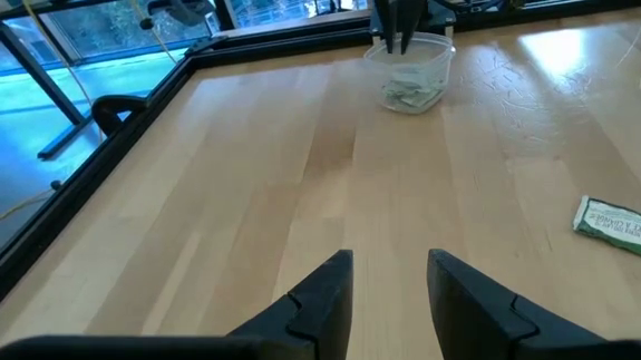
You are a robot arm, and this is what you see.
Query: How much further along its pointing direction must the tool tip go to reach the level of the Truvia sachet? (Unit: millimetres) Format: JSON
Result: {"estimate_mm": 144}
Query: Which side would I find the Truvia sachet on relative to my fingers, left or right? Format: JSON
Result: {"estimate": "right"}
